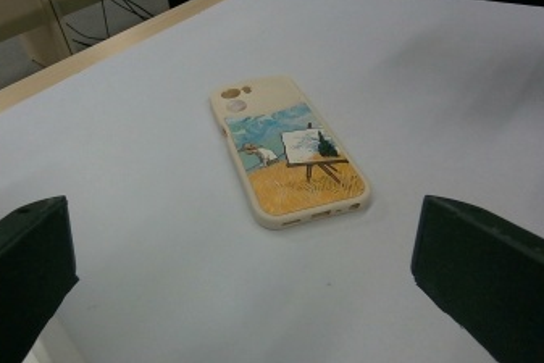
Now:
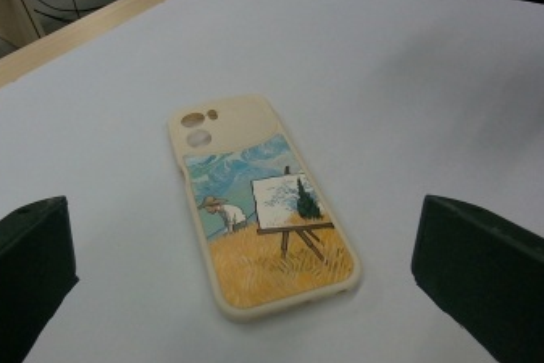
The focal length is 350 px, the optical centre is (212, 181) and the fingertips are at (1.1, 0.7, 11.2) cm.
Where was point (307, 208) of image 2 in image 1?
[326, 150]
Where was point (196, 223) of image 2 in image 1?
[236, 161]
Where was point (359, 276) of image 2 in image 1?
[369, 195]
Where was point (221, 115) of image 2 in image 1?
[254, 90]
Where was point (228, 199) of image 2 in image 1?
[262, 144]
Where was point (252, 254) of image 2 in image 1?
[283, 180]
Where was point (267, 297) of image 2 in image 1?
[296, 207]
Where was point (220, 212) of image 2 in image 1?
[256, 153]
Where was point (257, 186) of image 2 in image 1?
[285, 136]
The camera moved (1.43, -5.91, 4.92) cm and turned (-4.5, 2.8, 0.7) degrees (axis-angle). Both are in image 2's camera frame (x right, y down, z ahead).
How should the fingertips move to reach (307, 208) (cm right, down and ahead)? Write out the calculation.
Same point in image 1: (326, 150)
Lens distortion: small
Without the rotation = (326, 150) rotated by (4.5, -2.8, -0.7) degrees = (308, 121)
Parallax in y = 121 - 208 = -87 px
Pixels from centre = 121 - 181 = -60 px
Depth = (focal length * move down - pixels from centre * move ahead) / parallax = (350 * (-5.91) - (-60) * 4.92) / (-87) = (-2068.5 - (-295.2)) / (-87) = -1773.3 / (-87) = 20.4 cm
Right of the camera = (x - centre x) * depth / focal length = (307 - 212) * 20.4 / 350 = 5.5 cm
Down from the camera = (y - centre y) * depth / focal length = (208 - 181) * 20.4 / 350 = 1.6 cm
From the fingertips = (right, down, depth) - fingertips = (5.5, 1.6, 20.4) - (1.1, 0.7, 11.2) = (4.4, 0.9, 9.2) cm
Between the fingers? no
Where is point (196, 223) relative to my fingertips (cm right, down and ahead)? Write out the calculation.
Same point in image 1: (236, 161)
Lens distortion: small
Without the rotation = (236, 161) rotated by (4.5, -2.8, -0.7) degrees = (219, 133)
Parallax in y = 133 - 223 = -90 px
Pixels from centre = 133 - 181 = -48 px
Depth = (focal length * move down - pixels from centre * move ahead) / parallax = (350 * (-5.91) - (-48) * 4.92) / (-90) = (-2068.5 - (-236.16)) / (-90) = -1832.34 / (-90) = 20.4 cm
Right of the camera = (x - centre x) * depth / focal length = (196 - 212) * 20.4 / 350 = -0.9 cm
Down from the camera = (y - centre y) * depth / focal length = (223 - 181) * 20.4 / 350 = 2.4 cm
From the fingertips = (right, down, depth) - fingertips = (-0.9, 2.4, 20.4) - (1.1, 0.7, 11.2) = (-2.0, 1.7, 9.2) cm
Between the fingers? no
